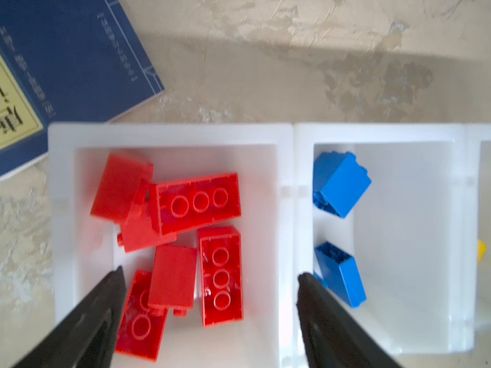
Should the operator aim the camera further left or right to push the white bin at [408, 232] out of the frame sooner? Left
If this photo were rotated 360 degrees, which side would the blue lego at [342, 181] be on, right or left? Right
In a top-bottom mirrored copy of this photo, which side shows the blue lego at [342, 181], left or right? Right
